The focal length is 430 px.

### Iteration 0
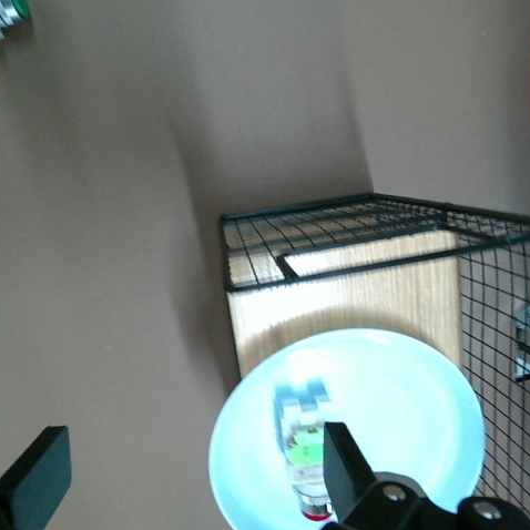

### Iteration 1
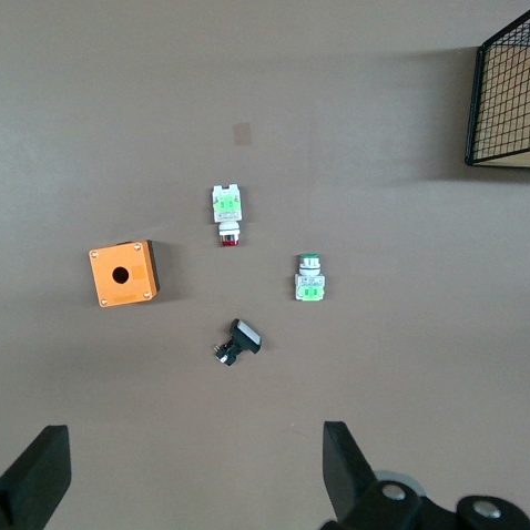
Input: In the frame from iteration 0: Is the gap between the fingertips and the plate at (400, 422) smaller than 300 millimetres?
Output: yes
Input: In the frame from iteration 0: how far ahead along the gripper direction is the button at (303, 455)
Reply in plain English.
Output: The approach depth from the fingertips to the button at (303, 455) is about 102 millimetres.
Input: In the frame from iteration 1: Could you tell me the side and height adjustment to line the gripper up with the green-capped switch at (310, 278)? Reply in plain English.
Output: Getting the TCP in line with the green-capped switch at (310, 278) takes 126 millimetres to the right and 14 millimetres up.
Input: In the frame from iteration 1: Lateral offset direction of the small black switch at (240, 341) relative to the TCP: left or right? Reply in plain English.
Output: Relative to my fingers, the small black switch at (240, 341) is on my right.
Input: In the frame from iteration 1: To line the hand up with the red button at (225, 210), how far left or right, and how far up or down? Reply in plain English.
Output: Depth aside, aligning with the red button at (225, 210) needs a move of 9 millimetres to the right and 107 millimetres up.
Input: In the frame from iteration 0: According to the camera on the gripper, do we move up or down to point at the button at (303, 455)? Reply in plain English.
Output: To face the button at (303, 455) head-on, the arm should shift in its camera frame down.
